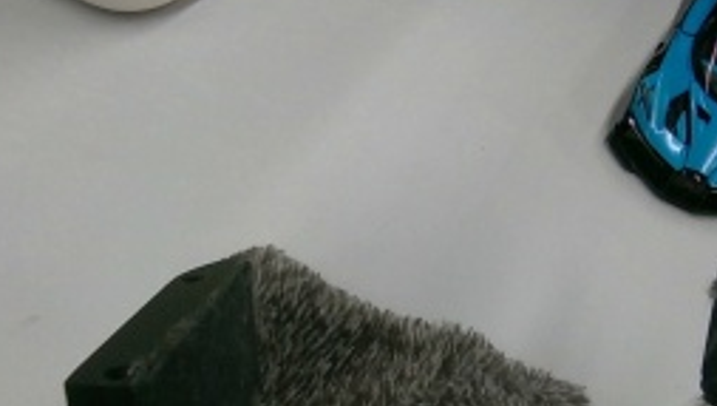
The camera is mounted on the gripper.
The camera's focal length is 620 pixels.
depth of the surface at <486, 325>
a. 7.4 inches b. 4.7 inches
a
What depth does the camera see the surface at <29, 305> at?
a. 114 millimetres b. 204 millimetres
b
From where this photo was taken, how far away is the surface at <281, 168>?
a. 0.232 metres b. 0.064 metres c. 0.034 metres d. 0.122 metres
a
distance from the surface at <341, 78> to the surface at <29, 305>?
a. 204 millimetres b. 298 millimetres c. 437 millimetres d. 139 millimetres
d
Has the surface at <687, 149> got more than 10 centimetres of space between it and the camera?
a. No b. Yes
b
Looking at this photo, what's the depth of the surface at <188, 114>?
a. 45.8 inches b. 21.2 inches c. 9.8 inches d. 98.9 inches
c
